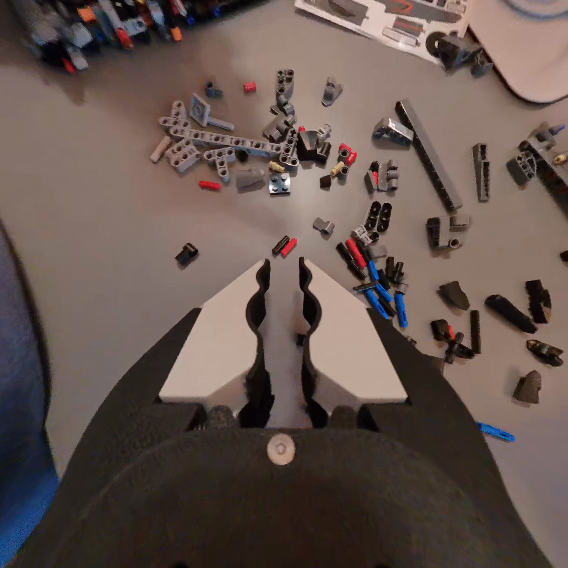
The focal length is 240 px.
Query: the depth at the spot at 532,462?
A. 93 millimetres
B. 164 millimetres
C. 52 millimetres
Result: B. 164 millimetres
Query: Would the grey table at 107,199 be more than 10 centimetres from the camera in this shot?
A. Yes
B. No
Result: A. Yes
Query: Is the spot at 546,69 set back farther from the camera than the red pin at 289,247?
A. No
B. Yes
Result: B. Yes
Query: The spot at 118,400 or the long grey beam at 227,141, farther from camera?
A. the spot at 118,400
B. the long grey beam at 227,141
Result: B. the long grey beam at 227,141
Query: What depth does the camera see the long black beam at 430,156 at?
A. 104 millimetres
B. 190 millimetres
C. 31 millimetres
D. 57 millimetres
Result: B. 190 millimetres
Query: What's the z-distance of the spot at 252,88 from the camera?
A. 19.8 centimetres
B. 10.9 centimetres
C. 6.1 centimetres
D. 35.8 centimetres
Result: A. 19.8 centimetres
